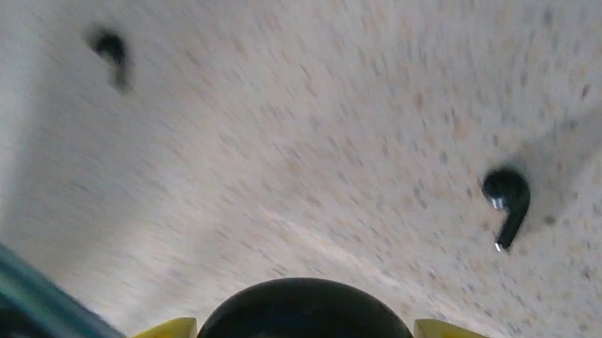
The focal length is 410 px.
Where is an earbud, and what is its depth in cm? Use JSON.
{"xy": [504, 185], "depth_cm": 15.5}
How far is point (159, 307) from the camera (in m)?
0.258
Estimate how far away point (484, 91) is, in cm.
15.6
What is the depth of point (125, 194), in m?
0.249
